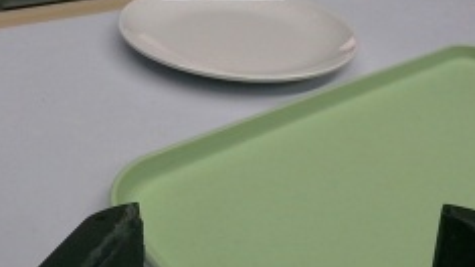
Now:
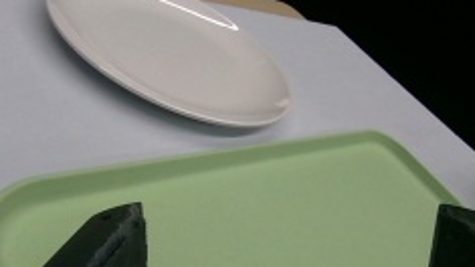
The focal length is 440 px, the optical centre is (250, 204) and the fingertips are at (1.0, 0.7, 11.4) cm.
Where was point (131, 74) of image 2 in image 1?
[204, 63]
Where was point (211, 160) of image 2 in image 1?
[290, 110]
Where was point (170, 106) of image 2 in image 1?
[243, 78]
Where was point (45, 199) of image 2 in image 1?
[154, 175]
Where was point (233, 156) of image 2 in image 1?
[309, 104]
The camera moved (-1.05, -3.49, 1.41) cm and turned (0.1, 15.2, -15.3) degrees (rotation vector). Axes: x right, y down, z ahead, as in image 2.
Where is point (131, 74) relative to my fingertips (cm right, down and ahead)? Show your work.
Same point in image 1: (204, 63)
Lens distortion: small
With the camera's turn undone = (204, 63) rotated by (-0.1, -15.2, 15.3) degrees = (124, 33)
Disparity in y = 33 - 74 = -41 px
Pixels from centre = 33 - 204 = -171 px
Depth = (focal length · move down - pixels from centre · move ahead) / disparity = (440 · (-3.49) - (-171) · 1.41) / (-41) = (-1535.6 - (-241.11)) / (-41) = -1294.49 / (-41) = 31.6 cm
Right of the camera = (x - centre x) · depth / focal length = (131 - 250) · 31.6 / 440 = -8.5 cm
Down from the camera = (y - centre y) · depth / focal length = (74 - 204) · 31.6 / 440 = -9.3 cm
Offset = (right, down, depth) - fingertips = (-8.5, -9.3, 31.6) - (1.0, 0.7, 11.4) = (-9.5, -10.0, 20.2) cm
Would the fingertips close on that exact spot? no
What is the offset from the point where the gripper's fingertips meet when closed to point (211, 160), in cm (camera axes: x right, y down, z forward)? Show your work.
Same point in image 1: (290, 110)
Lens distortion: small
With the camera's turn undone = (290, 110) rotated by (-0.1, -15.2, 15.3) degrees = (197, 109)
Disparity in y = 109 - 160 = -51 px
Pixels from centre = 109 - 204 = -95 px
Depth = (focal length · move down - pixels from centre · move ahead) / disparity = (440 · (-3.49) - (-95) · 1.41) / (-51) = (-1535.6 - (-133.95)) / (-51) = -1401.65 / (-51) = 27.5 cm
Right of the camera = (x - centre x) · depth / focal length = (211 - 250) · 27.5 / 440 = -2.4 cm
Down from the camera = (y - centre y) · depth / focal length = (160 - 204) · 27.5 / 440 = -2.8 cm
Offset = (right, down, depth) - fingertips = (-2.4, -2.8, 27.5) - (1.0, 0.7, 11.4) = (-3.4, -3.5, 16.1) cm
Would the fingertips close on that exact spot? no
